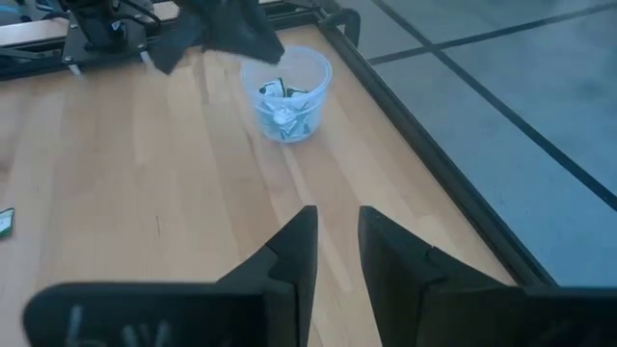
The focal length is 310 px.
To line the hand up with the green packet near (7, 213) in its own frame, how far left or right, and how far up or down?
It's 341 millimeters left and 106 millimeters down in the gripper's frame.

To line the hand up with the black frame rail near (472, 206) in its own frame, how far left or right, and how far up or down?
Go 166 millimeters right and 96 millimeters down.

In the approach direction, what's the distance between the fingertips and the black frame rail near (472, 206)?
Around 204 millimeters to go.

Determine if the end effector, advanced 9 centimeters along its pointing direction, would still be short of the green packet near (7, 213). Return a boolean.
True

